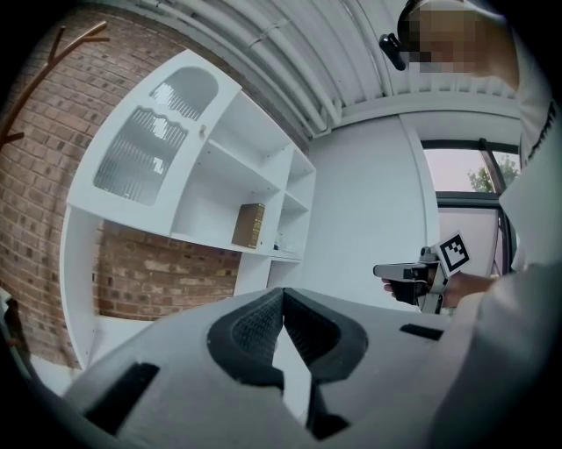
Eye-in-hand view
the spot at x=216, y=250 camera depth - 702mm.
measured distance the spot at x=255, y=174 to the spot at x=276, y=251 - 361mm.
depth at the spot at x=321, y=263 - 1041mm.
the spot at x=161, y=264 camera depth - 481mm.
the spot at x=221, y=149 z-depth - 400mm.
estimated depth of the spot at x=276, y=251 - 622mm.
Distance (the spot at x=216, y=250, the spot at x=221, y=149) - 534mm.
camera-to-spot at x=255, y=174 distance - 539mm.
